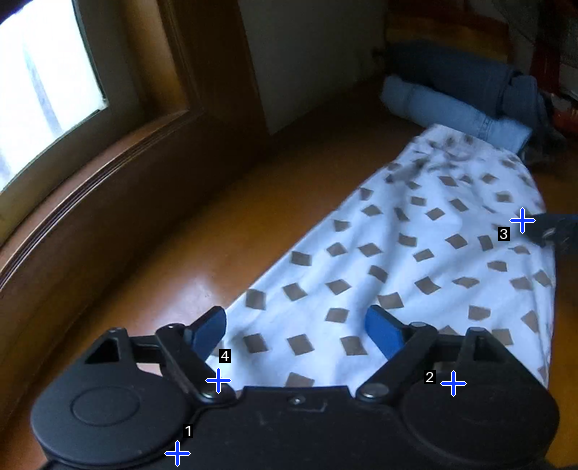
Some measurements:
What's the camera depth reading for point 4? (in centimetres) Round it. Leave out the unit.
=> 6
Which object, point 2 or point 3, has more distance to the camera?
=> point 3
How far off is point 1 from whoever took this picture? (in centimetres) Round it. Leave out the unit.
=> 3
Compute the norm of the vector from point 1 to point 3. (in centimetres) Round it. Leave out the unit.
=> 29
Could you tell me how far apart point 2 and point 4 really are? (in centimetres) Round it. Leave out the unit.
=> 6
